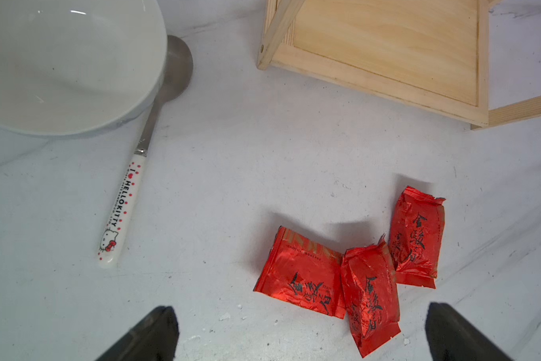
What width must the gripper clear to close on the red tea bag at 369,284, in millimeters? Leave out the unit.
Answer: 51
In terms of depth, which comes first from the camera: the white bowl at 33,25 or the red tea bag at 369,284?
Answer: white bowl
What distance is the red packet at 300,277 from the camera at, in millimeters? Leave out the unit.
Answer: 236
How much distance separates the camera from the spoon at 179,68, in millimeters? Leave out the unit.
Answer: 220
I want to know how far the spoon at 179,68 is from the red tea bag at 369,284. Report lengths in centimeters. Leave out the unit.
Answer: 24.4
